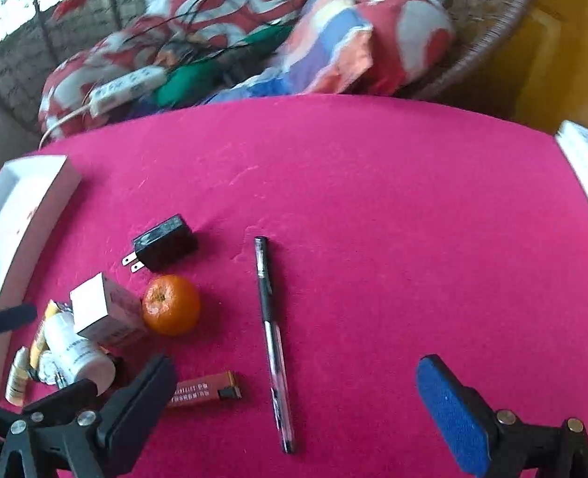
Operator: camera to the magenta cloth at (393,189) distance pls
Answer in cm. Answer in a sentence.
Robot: The magenta cloth at (393,189) sits about 20.8 centimeters away.
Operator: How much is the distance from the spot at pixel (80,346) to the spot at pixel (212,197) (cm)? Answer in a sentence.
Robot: That's roughly 14.8 centimeters.
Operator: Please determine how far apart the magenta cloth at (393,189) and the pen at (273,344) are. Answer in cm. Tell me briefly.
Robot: Approximately 14.1 centimeters.
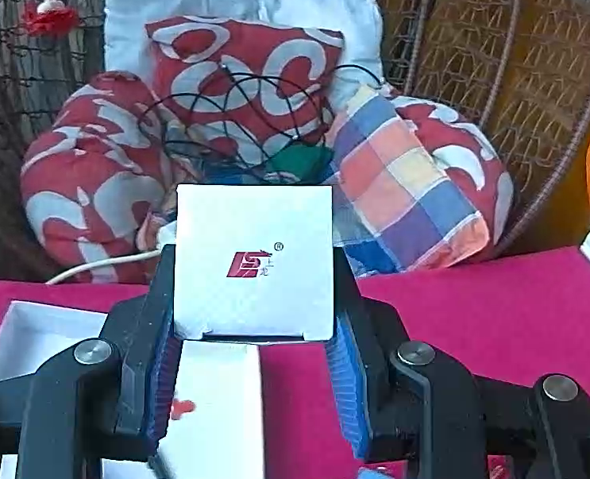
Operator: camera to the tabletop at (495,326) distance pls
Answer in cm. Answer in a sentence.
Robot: The tabletop at (495,326) sits about 60.2 centimeters away.
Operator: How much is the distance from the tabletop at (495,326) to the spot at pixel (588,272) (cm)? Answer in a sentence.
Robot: That's roughly 25.0 centimeters.
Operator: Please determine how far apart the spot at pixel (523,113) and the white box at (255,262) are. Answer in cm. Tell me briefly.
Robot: Approximately 79.8 centimeters.
